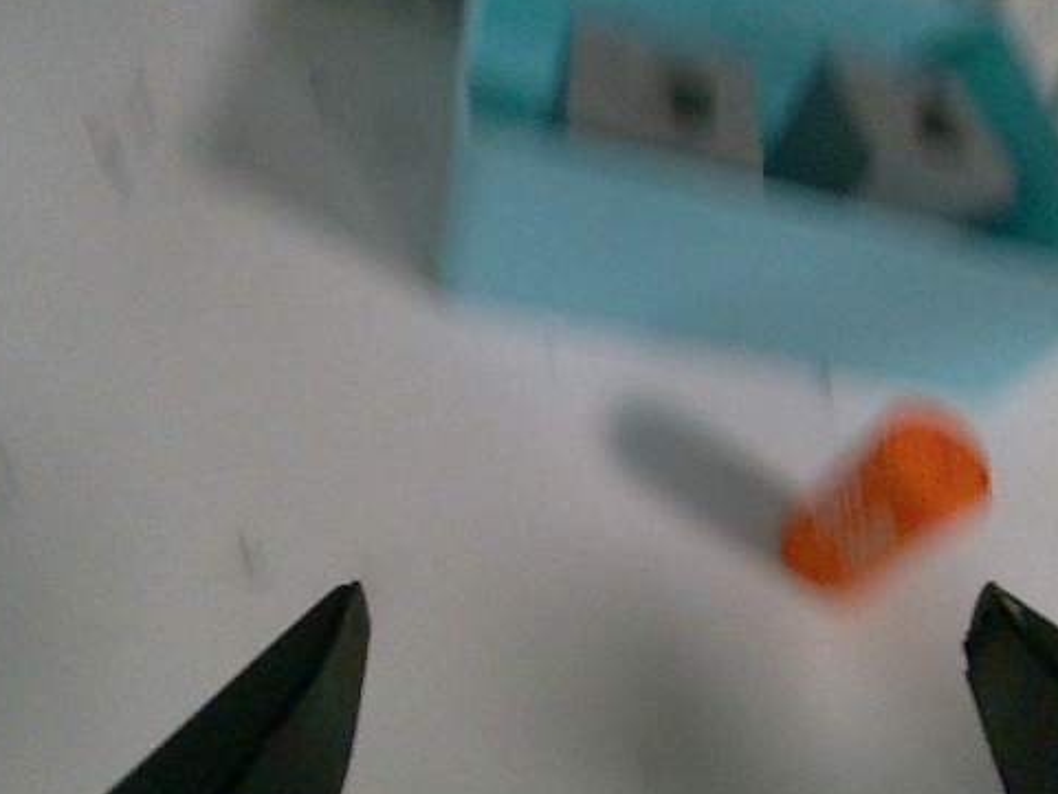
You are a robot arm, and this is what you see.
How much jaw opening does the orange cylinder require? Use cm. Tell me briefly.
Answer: A gripper closing on the orange cylinder needs an opening of about 4.1 centimeters.
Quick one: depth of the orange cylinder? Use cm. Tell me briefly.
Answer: Measured from the camera, the orange cylinder is 32.5 centimeters away.
